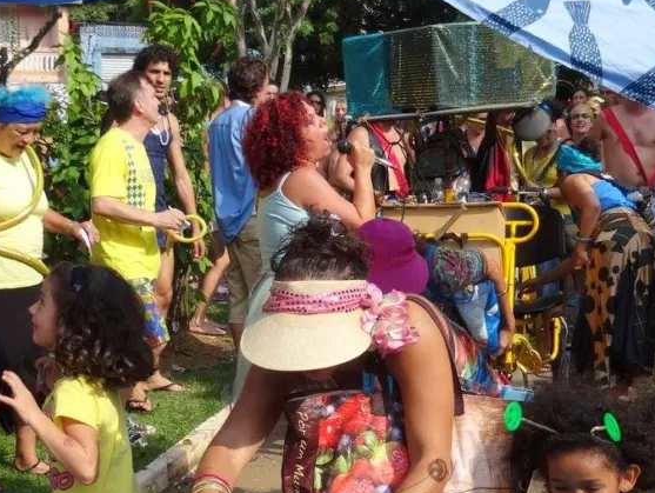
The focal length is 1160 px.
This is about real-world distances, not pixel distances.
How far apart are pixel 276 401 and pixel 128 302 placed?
82 cm

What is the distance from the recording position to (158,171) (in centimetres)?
762

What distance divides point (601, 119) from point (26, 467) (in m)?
3.84

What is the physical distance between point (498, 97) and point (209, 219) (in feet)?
8.21

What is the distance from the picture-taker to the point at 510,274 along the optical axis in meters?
6.77

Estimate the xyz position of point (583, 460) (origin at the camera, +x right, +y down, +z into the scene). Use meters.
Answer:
(0.62, 0.52, 2.74)

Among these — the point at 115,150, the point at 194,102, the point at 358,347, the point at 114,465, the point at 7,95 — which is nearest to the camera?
the point at 358,347

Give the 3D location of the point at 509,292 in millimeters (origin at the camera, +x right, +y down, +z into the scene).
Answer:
(1059, 270, 6703)

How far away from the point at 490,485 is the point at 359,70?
338 inches

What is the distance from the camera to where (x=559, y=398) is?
113 inches

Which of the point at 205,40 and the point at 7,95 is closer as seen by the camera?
the point at 7,95

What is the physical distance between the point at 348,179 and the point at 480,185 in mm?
3289

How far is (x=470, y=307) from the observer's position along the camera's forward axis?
6.02 m

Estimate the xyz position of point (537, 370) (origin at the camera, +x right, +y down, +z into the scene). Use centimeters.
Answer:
(135, 79, 735)

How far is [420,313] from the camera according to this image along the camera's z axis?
289 centimetres

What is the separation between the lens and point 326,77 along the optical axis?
36.2 meters

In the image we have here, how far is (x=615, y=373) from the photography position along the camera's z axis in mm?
6032

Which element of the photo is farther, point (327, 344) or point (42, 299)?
point (42, 299)

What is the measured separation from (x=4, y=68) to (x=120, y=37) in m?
20.1

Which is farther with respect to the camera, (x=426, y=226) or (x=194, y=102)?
(x=194, y=102)

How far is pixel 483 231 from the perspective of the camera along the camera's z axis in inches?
263

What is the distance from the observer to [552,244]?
7526 mm

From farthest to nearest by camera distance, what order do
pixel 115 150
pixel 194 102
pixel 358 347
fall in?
pixel 194 102 → pixel 115 150 → pixel 358 347
